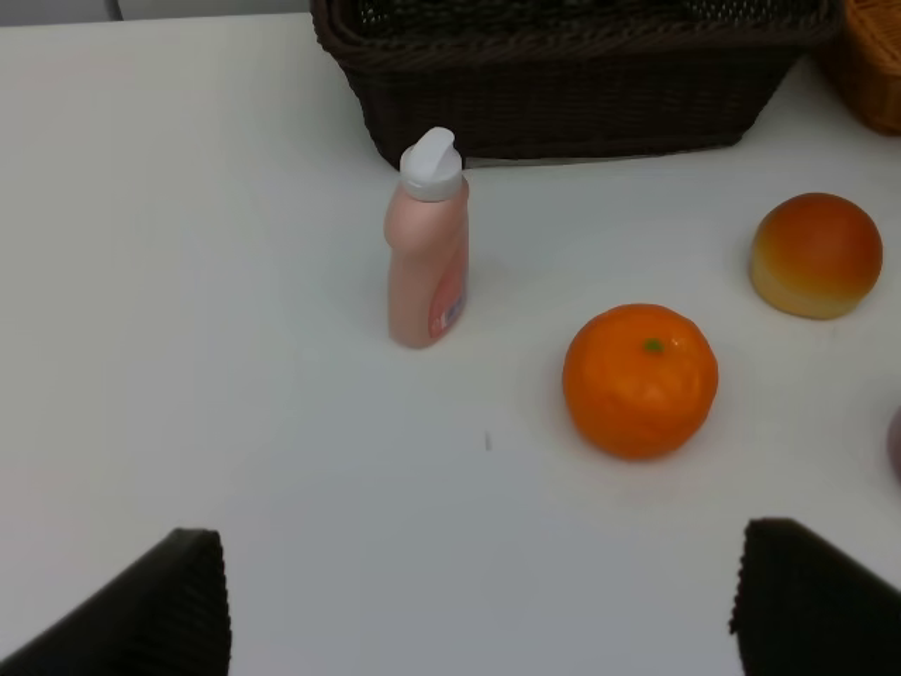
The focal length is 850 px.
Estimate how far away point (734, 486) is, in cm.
40.8
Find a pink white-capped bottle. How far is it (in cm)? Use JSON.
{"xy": [428, 247], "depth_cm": 39.6}
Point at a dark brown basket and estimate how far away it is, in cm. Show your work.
Pixel: (563, 85)
Opposite edges: (348, 83), (780, 83)
Apparent size = 780 - 348 = 432 px
True size ≈ 24.9 cm
Distance from the camera = focal length × true size / apparent size = 850 × 24.9 / 432 = 49.0 cm
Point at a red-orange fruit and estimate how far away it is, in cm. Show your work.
Pixel: (817, 254)
Opposite edges: (804, 317), (829, 194)
Apparent size = √((829 - 804)² + (317 - 194)²) = 126 px
True size ≈ 6.6 cm
Distance from the camera = focal length × true size / apparent size = 850 × 6.6 / 126 = 44.5 cm
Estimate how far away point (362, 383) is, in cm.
43.8
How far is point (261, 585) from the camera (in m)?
0.37
